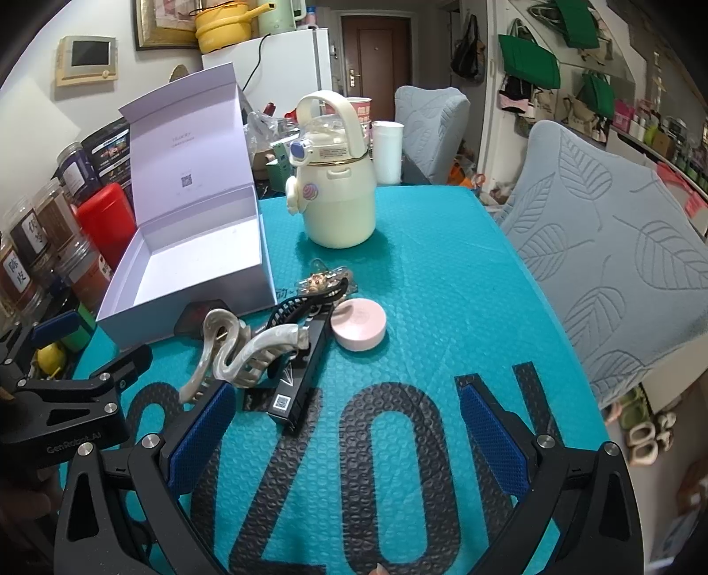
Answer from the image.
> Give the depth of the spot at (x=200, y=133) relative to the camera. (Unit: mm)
Roughly 345 mm.
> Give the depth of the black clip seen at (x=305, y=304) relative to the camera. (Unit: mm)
Roughly 241 mm.
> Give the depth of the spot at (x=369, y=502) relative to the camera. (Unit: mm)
Roughly 154 mm.
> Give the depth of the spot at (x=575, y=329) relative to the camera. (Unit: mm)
Roughly 265 mm.
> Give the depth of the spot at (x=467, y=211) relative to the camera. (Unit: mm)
Roughly 390 mm.
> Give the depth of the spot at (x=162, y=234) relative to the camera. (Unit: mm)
Roughly 376 mm.
